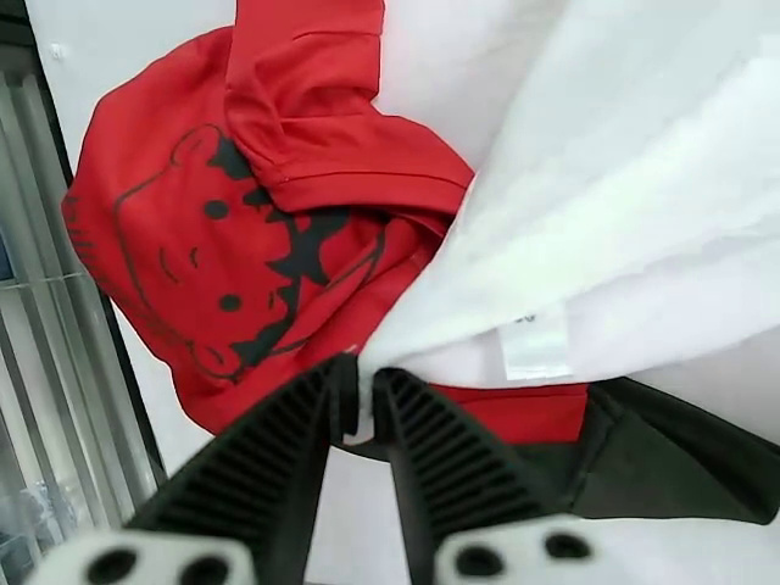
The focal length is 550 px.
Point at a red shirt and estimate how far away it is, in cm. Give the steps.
Location: (232, 245)
Opposite edges: (115, 302), (384, 116)
Span in the image = √((384 − 115)² + (302 − 116)²) = 327 px
True span ≈ 16.3 cm
Distance = focal length × true span / span in the image = 550 × 16.3 / 327 = 27.4 cm
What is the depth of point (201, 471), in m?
0.09
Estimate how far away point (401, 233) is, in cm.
25.7
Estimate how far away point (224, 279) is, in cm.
25.1
